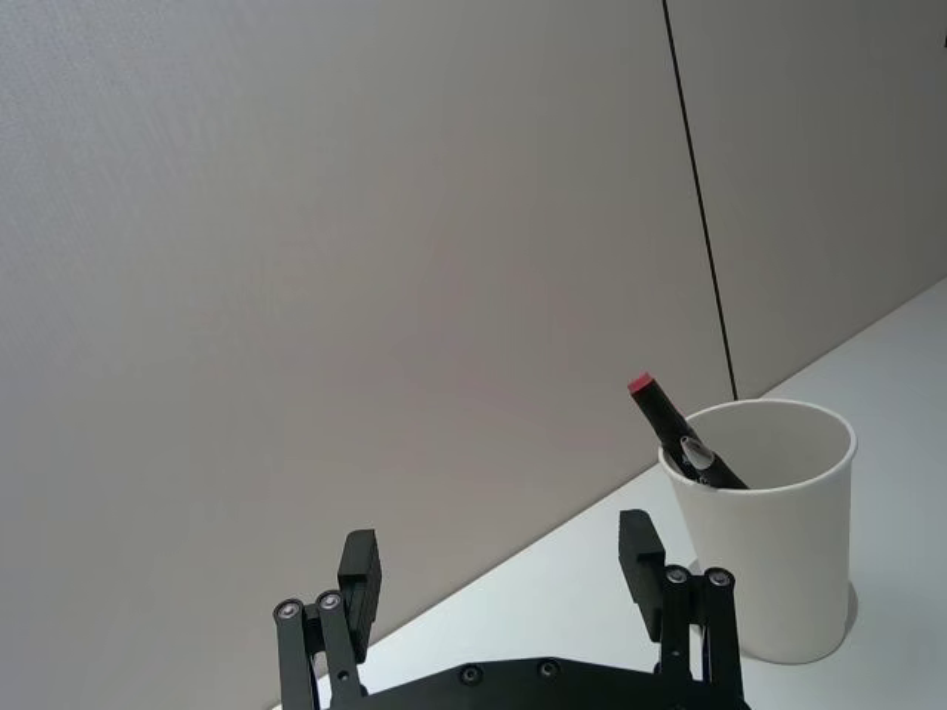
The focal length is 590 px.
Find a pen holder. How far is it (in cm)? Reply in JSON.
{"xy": [777, 533], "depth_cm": 25.3}
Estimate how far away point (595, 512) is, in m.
0.449
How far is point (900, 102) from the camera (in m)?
0.581
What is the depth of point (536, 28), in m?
0.389
